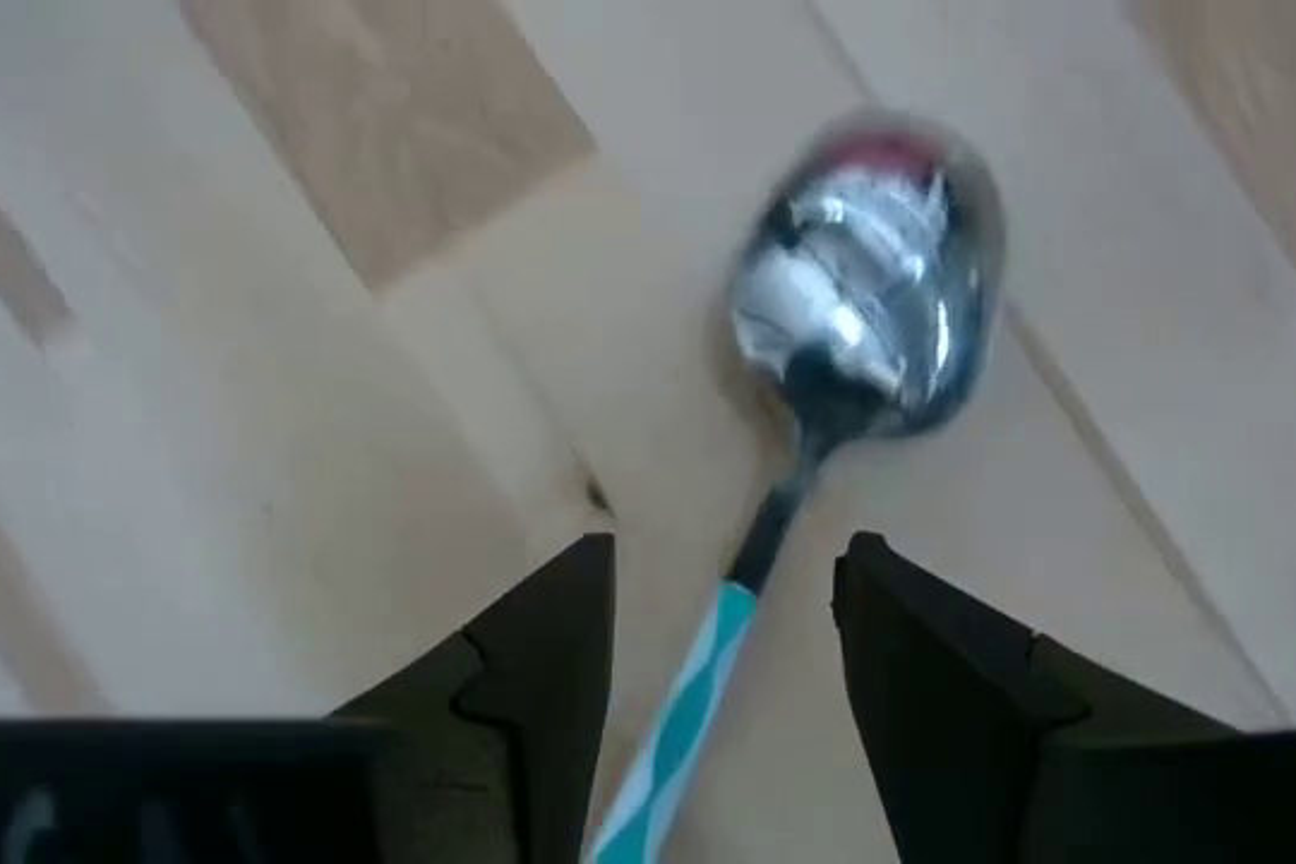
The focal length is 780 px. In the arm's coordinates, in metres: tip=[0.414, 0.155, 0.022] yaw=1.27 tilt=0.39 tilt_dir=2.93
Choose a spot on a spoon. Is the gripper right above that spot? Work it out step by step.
Spoon: at (872, 255)
Spot straight below the gripper: (715, 549)
Gap right in the picture ≈ 0.023 m
Gap up in the picture ≈ 0.047 m
Picture right, in the arm's axes = (cos(yaw), sin(yaw)) = (cos(1.27), sin(1.27)) = (0.296, 0.955)
Picture up, in the arm's axes = (-sin(yaw), cos(yaw)) = (-0.955, 0.296)
Move = gap right * picture right + gap up * picture up = 0.023 * (0.296, 0.955) + 0.047 * (-0.955, 0.296) = (-0.038, 0.036) m
Target = tip + move = (0.414, 0.155) + (-0.038, 0.036) = (0.376, 0.191) m
Distance to move = sqrt((-0.038)^2 + 0.036^2) = 0.052 m
Lined up (within 0.02 m)? 0.052 >= 0.02, so no
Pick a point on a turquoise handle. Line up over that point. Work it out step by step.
Turquoise handle: at (644, 807)
Spot straight below the gripper: (715, 549)
Gap right in the picture ≈ -0.011 m
Gap up in the picture ≈ -0.039 m
Picture right, in the arm's axes = (cos(yaw), sin(yaw)) = (cos(1.27), sin(1.27)) = (0.296, 0.955)
Picture up, in the arm's axes = (-sin(yaw), cos(yaw)) = (-0.955, 0.296)
Move = gap right * picture right + gap up * picture up = -0.011 * (0.296, 0.955) + (-0.039) * (-0.955, 0.296) = (0.034, -0.022) m
Target = tip + move = (0.414, 0.155) + (0.034, -0.022) = (0.448, 0.133) m
Distance to move = sqrt(0.034^2 + (-0.022)^2) = 0.040 m
Already lined up (within 0.02 m)? 0.040 >= 0.02, so no
